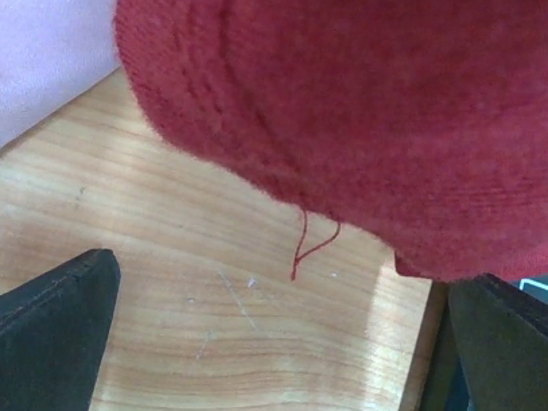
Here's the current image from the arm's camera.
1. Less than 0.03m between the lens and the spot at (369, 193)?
no
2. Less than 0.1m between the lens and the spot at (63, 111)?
no
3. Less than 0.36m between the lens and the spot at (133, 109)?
yes
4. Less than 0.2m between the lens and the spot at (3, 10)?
yes
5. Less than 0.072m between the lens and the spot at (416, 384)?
no
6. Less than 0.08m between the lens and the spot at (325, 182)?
yes
